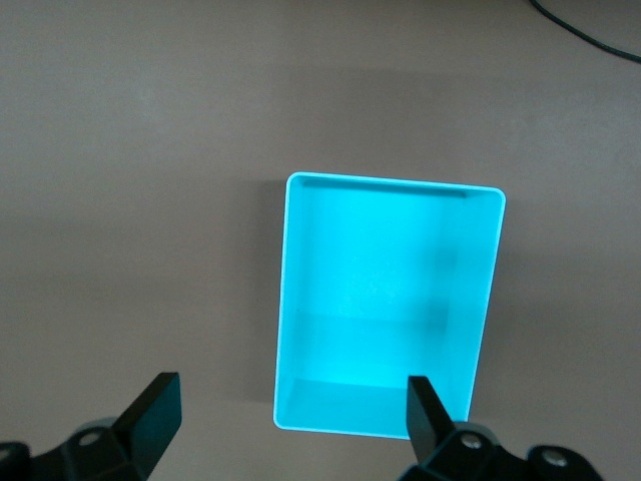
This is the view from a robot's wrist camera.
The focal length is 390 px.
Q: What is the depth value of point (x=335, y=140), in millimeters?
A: 509
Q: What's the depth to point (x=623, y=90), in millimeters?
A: 485
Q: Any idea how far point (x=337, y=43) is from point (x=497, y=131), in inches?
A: 9.2
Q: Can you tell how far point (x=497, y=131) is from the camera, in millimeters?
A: 500
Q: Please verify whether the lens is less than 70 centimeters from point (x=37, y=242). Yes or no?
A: Yes
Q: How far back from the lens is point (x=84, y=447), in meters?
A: 0.101
